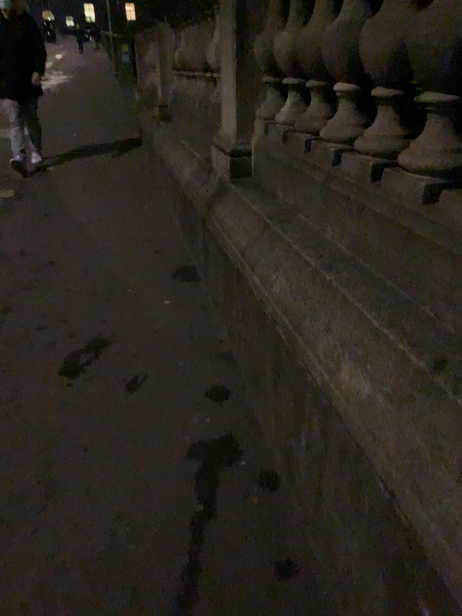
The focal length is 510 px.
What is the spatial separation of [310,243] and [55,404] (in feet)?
3.95

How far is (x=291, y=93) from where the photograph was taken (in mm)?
2051

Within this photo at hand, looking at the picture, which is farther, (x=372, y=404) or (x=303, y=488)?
(x=303, y=488)

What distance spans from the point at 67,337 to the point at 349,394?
175cm

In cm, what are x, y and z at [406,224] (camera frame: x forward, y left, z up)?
(117, -40, 18)

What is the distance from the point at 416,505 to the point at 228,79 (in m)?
2.06

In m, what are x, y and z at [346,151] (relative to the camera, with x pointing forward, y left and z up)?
(1.57, -0.36, 0.46)

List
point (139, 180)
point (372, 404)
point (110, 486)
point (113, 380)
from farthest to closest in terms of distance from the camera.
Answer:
point (139, 180) > point (113, 380) > point (110, 486) > point (372, 404)

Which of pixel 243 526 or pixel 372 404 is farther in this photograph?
pixel 243 526

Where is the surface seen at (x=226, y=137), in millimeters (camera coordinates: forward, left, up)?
(2418, 18, 778)

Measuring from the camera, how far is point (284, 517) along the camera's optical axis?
4.87ft

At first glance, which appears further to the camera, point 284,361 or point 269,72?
point 269,72

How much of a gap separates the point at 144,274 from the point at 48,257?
0.77 m

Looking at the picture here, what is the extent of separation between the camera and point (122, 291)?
288cm

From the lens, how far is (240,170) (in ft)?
7.79

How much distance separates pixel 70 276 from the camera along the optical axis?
3.09 metres

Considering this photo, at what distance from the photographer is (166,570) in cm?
140

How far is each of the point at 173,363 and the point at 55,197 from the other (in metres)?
2.90

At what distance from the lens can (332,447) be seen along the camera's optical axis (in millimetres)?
1171

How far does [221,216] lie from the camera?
2.30 metres

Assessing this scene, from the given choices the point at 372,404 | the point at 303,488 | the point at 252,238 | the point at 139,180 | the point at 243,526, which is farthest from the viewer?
the point at 139,180

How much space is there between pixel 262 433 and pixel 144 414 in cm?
48

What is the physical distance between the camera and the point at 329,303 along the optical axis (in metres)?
1.31
